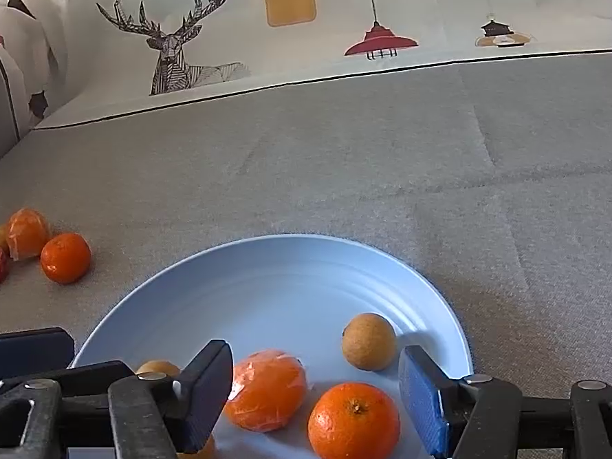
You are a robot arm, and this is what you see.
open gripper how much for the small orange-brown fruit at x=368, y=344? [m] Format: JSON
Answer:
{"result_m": 0.026}
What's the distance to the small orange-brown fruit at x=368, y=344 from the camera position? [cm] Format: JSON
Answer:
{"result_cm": 23.6}
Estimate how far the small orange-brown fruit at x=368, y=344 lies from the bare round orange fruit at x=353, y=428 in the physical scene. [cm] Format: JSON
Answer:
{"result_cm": 5.1}
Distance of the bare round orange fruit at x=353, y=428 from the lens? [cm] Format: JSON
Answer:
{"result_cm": 19.2}
